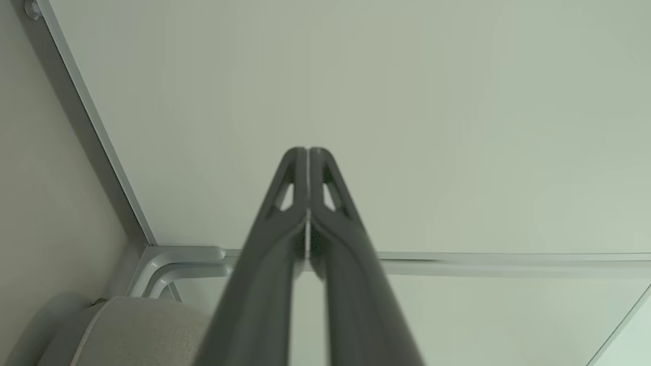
Give me the range from the camera to pixel x=588, y=32.
A. 0.530 m B. 1.149 m
-> A. 0.530 m
Give me the range from the camera to pixel x=516, y=91.
A. 0.596 m B. 0.304 m
-> A. 0.596 m
Give me the range from the camera to pixel x=247, y=49.
A. 1.160 m B. 0.564 m
-> B. 0.564 m
Give me the range from the camera to pixel x=276, y=66.
A. 0.582 m B. 1.249 m C. 2.683 m
-> A. 0.582 m
Give me the range from the camera to pixel x=15, y=274.
A. 1.963 m B. 0.581 m C. 0.316 m D. 1.068 m
-> B. 0.581 m
Give me the range from the camera to pixel x=135, y=28.
A. 0.836 m B. 1.288 m C. 0.543 m D. 1.985 m
-> C. 0.543 m
What's the straight distance from pixel x=516, y=91 over to pixel x=15, y=274?
A. 0.811 m B. 0.535 m
-> A. 0.811 m
